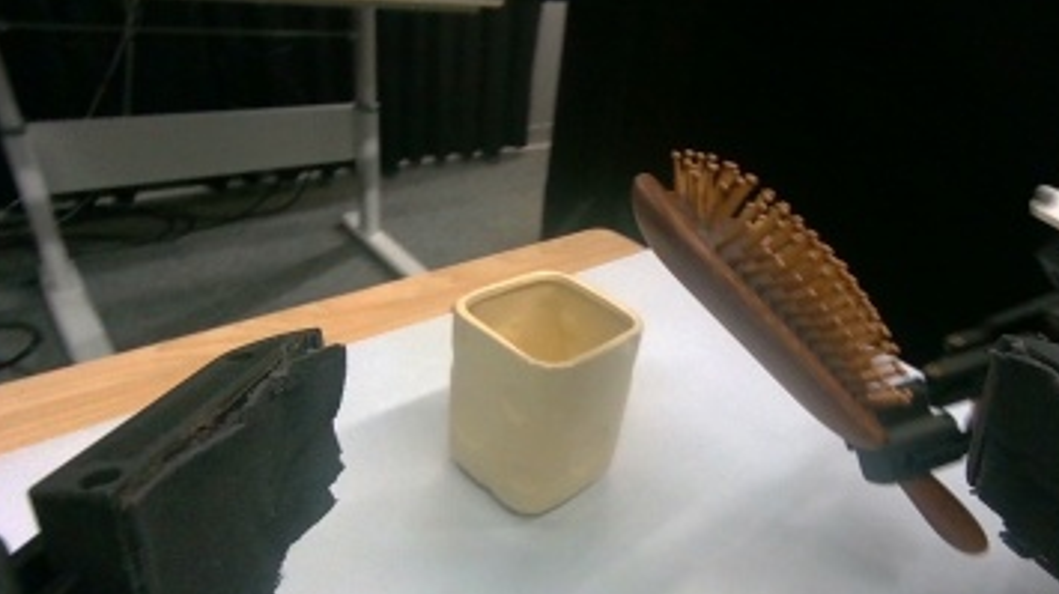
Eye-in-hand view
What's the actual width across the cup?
3.8 inches
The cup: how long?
5.4 inches
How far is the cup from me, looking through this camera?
15.9 inches
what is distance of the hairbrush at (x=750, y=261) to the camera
8.7 inches
